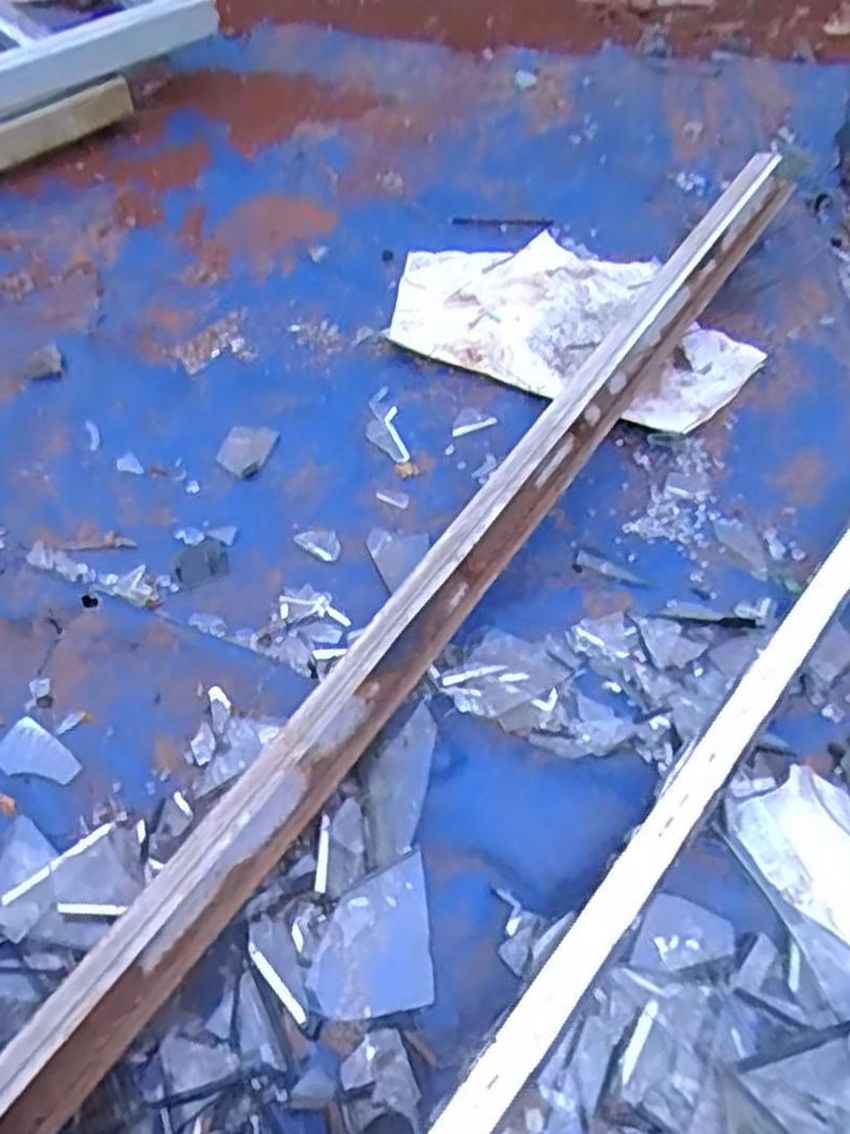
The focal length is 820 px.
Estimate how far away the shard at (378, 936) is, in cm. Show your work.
Endpoints: (414, 851), (414, 1010)
Real size: about 8.3 cm
Size in the image = 1010 - 851 = 159 px
Depth = focal length * real size / size in the image = 820 * 8.3 / 159 = 42.8 cm
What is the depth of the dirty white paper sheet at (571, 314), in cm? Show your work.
Endpoints: (402, 268), (756, 371)
Real size: about 31.3 cm
Size in the image = sqrt((756 - 402)^2 + (371 - 268)^2) = 369 px
Depth = focal length * real size / size in the image = 820 * 31.3 / 369 = 69.6 cm
